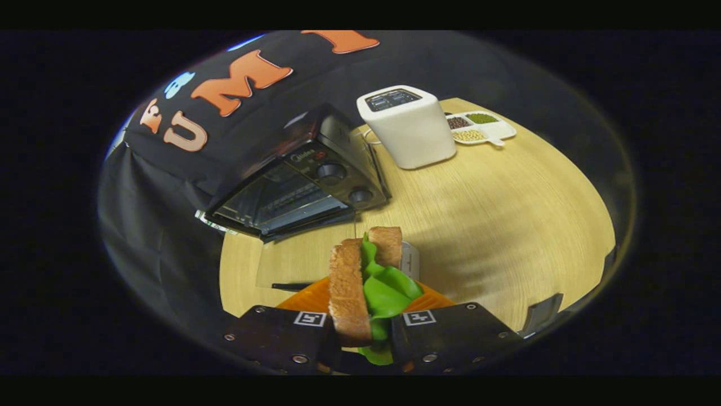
### If you measured straight from the spot at (304, 326) to the spot at (301, 299) with a ruler, what would you get (inches)? Answer in JSON.
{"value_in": 1.4}

### Quick check: how far is the spot at (257, 288) from the orange plate at (307, 295) (inches)? Answer in JSON.
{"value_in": 15.3}

### Quick one: the spot at (304, 326) or the orange plate at (307, 295), which is farther out from the camera? Answer in JSON.
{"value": "orange plate at (307, 295)"}

### Can you estimate how far the spot at (248, 146) is from the spot at (308, 321) (inches)? Answer in JSON.
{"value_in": 27.1}

### What depth would a depth sensor at the camera report for the spot at (308, 321) (inches)? Answer in JSON.
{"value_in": 2.6}

### Where along the depth axis is the spot at (275, 127), counting from the camera (inches)? Answer in JSON.
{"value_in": 19.5}

### For this image, is the spot at (301, 299) less than 6 inches away from the camera? Answer in JSON.
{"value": true}

### From where this photo was taken, how far away is the spot at (281, 318) (inches)? Answer in JSON.
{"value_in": 2.6}

